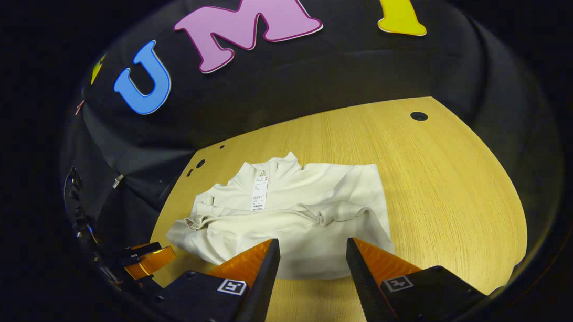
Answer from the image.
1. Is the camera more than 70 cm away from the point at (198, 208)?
no
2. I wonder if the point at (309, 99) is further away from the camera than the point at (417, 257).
yes
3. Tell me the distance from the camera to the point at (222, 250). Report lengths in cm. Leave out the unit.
27.7
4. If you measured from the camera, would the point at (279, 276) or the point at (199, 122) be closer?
point at (279, 276)
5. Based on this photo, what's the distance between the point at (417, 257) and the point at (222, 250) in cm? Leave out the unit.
35.3
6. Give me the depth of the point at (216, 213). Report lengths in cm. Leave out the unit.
41.3
